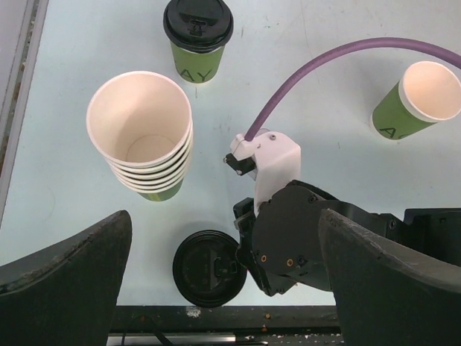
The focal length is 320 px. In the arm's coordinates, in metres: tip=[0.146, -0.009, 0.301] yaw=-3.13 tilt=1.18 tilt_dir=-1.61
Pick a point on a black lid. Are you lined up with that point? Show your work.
Black lid: pixel (209, 274)
Going straight down, the gripper lands at: (202, 256)
Error right in the image ≈ 0.010 m
Error up in the image ≈ -0.022 m
Image right, in the arm's axes = (cos(yaw), sin(yaw)) = (cos(-3.13), sin(-3.13)) = (-1.000, -0.012)
Image up, in the arm's axes = (-sin(yaw), cos(yaw)) = (0.012, -1.000)
Move = error right × image right + error up × image up = 0.010 × (-1.000, -0.012) + (-0.022) × (0.012, -1.000) = (-0.010, 0.022) m
Goal = tip + move = (0.146, -0.009) + (-0.010, 0.022) = (0.136, 0.013) m
Length of the move = √((-0.010)² + 0.022²) = 0.024 m
Lined up (within 0.02 m)? 0.024 ≥ 0.02, so no
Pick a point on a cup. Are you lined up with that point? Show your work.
Cup: pixel (401, 108)
Going straight down, the gripper lands at: (202, 256)
Error right in the image ≈ 0.266 m
Error up in the image ≈ 0.195 m
Image right, in the arm's axes = (cos(yaw), sin(yaw)) = (cos(-3.13), sin(-3.13)) = (-1.000, -0.012)
Image up, in the arm's axes = (-sin(yaw), cos(yaw)) = (0.012, -1.000)
Move = error right × image right + error up × image up = 0.266 × (-1.000, -0.012) + 0.195 × (0.012, -1.000) = (-0.264, -0.198) m
Goal = tip + move = (0.146, -0.009) + (-0.264, -0.198) = (-0.118, -0.207) m
Length of the move = √((-0.264)² + (-0.198)²) = 0.330 m
Lined up (within 0.02 m)? 0.330 ≥ 0.02, so no
